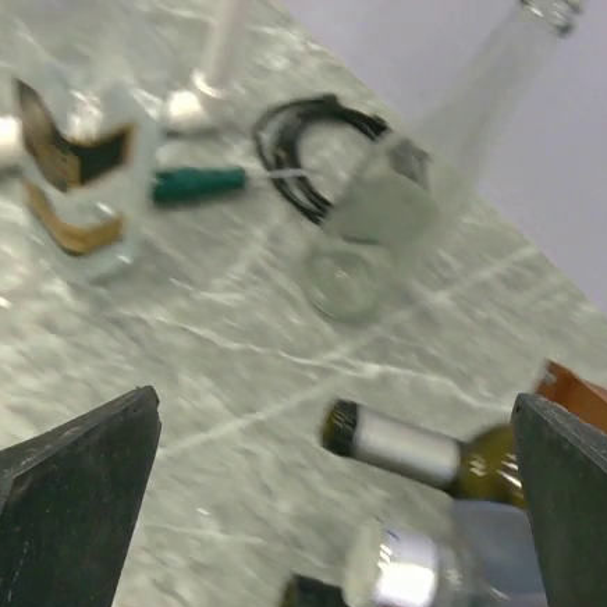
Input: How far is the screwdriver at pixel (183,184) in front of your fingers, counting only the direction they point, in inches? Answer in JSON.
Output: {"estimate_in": 13.0}
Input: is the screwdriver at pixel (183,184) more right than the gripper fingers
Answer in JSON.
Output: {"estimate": false}
